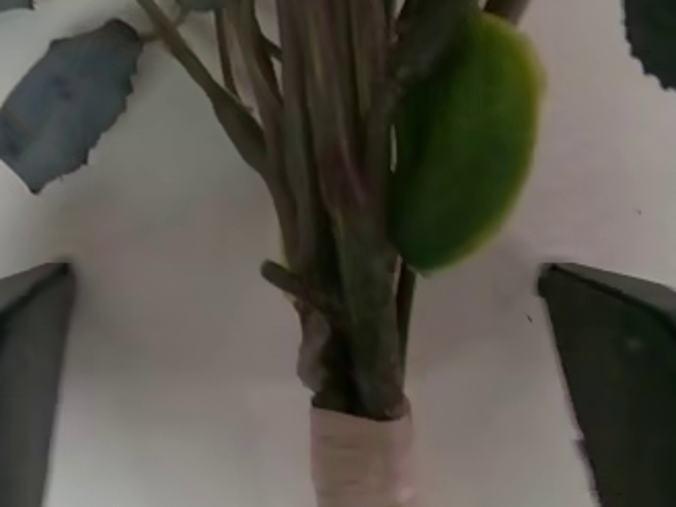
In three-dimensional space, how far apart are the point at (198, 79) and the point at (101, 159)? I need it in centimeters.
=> 1.9 cm.
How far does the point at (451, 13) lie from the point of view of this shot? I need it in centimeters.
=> 8.6 cm.
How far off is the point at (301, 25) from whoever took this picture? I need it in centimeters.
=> 8.0 cm.
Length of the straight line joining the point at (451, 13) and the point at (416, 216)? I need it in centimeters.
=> 2.1 cm.
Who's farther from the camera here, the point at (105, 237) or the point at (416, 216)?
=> The point at (105, 237).
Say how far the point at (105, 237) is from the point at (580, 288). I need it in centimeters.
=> 6.1 cm.
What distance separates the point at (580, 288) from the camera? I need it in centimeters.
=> 10.3 cm.
